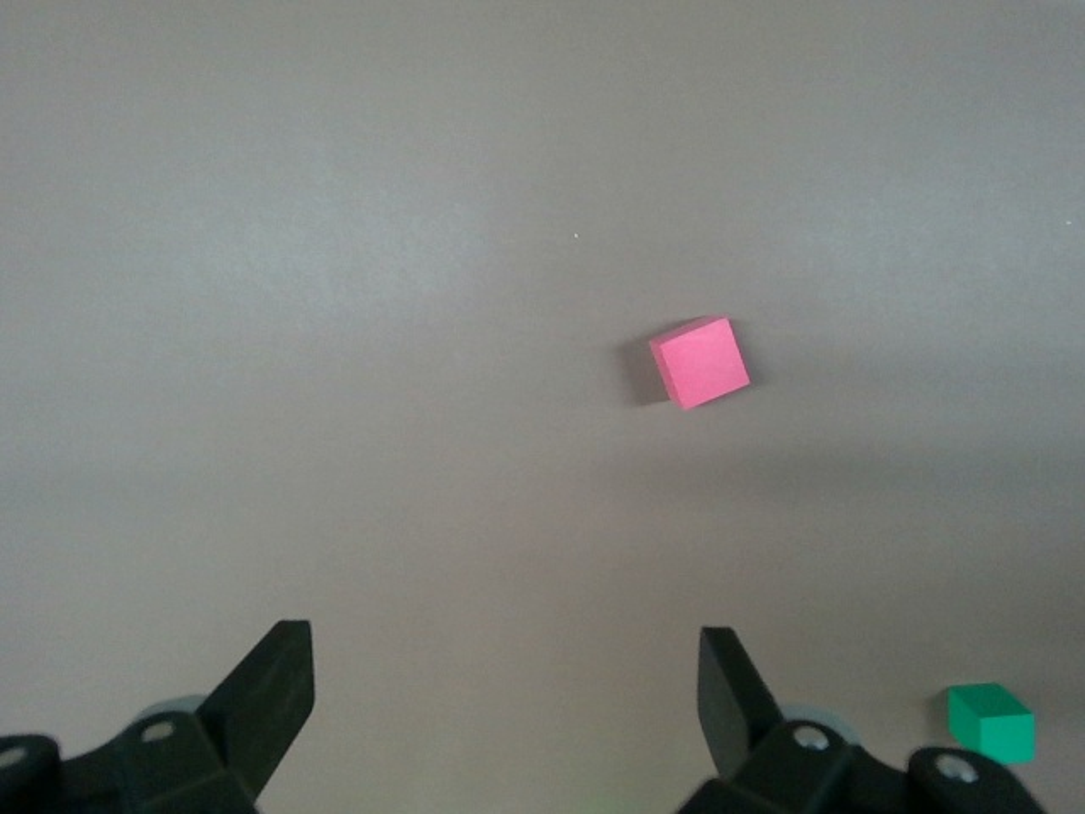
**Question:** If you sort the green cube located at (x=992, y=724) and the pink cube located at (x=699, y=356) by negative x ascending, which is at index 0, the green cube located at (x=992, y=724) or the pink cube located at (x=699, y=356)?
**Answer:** the green cube

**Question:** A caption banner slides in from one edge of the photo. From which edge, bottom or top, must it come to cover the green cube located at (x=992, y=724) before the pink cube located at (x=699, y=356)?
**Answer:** bottom

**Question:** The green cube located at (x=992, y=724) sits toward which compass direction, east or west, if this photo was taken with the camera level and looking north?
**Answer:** east

